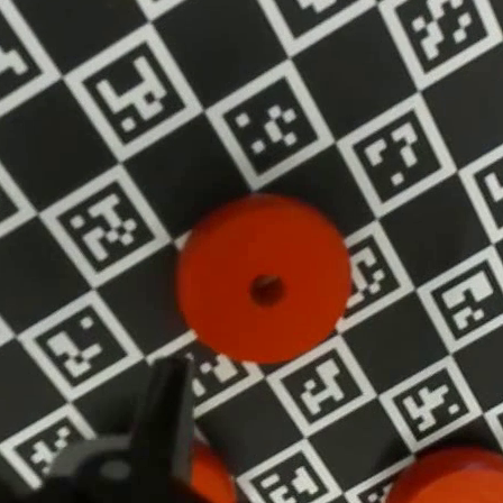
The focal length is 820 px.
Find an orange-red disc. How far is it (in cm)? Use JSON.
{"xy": [264, 273], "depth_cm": 17.0}
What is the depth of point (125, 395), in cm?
18.8
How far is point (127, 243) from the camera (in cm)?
17.4
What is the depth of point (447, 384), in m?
0.199
